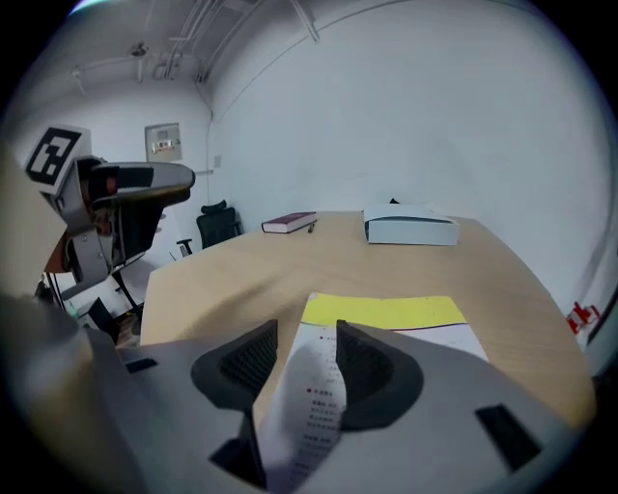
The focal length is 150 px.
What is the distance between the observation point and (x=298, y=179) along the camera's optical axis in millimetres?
1005

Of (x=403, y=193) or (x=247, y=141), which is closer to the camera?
(x=403, y=193)

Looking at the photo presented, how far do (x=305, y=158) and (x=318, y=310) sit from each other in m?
1.013

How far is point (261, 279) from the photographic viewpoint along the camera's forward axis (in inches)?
10.73

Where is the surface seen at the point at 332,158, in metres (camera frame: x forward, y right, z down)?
(0.796, 0.149, -0.555)

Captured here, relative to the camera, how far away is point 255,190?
1355 millimetres

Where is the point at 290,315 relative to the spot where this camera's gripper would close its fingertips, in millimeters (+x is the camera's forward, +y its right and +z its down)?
(73, -16, 32)

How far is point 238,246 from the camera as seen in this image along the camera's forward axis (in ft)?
1.638

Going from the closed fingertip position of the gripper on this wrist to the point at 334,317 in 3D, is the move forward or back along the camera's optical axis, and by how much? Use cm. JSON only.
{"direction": "forward", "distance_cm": 4.5}

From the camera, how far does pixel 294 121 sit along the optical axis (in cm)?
81.7

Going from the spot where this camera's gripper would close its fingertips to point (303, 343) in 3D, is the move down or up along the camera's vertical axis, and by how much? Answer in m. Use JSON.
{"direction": "down", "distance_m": 0.038}

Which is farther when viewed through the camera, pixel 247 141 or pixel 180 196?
pixel 247 141

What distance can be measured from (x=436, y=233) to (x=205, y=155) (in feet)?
7.805

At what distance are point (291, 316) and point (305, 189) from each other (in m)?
0.980

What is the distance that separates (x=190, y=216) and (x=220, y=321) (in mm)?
2019

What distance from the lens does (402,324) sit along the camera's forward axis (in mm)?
127

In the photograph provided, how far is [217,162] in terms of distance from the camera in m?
1.577

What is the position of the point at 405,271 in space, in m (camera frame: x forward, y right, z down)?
(0.228, 0.171, 0.038)

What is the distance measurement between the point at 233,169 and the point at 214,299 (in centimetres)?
177.1

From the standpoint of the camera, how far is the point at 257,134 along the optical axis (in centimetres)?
106.1

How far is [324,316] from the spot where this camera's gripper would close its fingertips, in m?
0.059

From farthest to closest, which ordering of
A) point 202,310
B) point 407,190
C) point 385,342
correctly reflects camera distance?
point 407,190 > point 202,310 > point 385,342

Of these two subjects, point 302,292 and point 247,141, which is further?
point 247,141

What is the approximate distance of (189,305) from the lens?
211mm

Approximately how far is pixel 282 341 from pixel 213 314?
125 mm

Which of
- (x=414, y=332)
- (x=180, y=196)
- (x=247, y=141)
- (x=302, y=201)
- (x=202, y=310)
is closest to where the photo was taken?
(x=414, y=332)

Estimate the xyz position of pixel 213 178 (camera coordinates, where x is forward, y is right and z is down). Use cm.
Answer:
(165.4, -127.0, -95.7)
